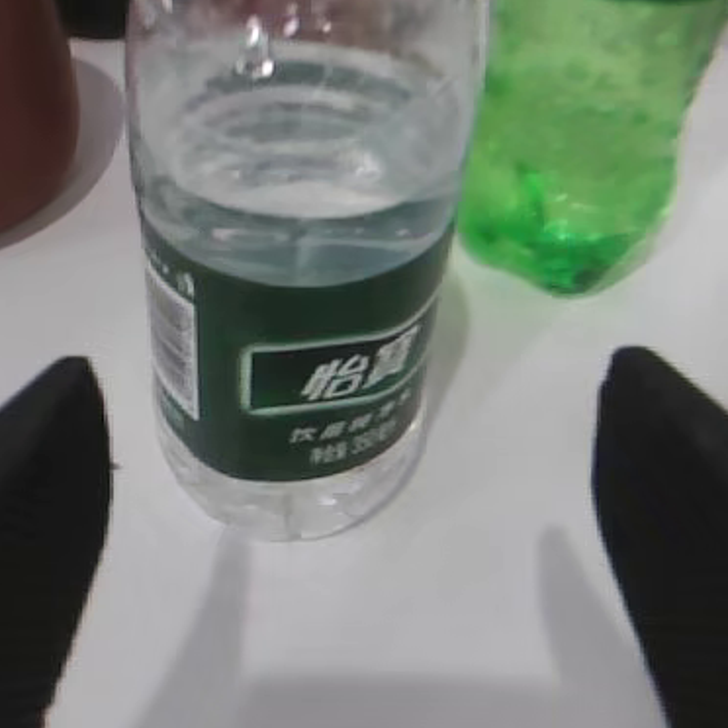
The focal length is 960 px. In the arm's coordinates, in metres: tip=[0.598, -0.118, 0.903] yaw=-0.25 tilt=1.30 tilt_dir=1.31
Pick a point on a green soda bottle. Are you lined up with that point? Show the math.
Green soda bottle: at (619, 12)
Spot straight below the gripper: (338, 710)
Offset right in the image ≈ 0.059 m
Offset up in the image ≈ 0.112 m
Image right, in the arm's axes = (cos(yaw), sin(yaw)) = (cos(-0.25), sin(-0.25)) = (0.969, -0.247)
Image up, in the arm's axes = (-sin(yaw), cos(yaw)) = (0.247, 0.969)
Move = offset right * image right + offset up * image up = 0.059 * (0.969, -0.247) + 0.112 * (0.247, 0.969) = (0.085, 0.094) m
Goal = tip + move = (0.598, -0.118) + (0.085, 0.094) = (0.683, -0.024) m
Length of the move = sqrt(0.085^2 + 0.094^2) = 0.127 m
Lined up (within 0.02 m)? 0.127 >= 0.02, so no
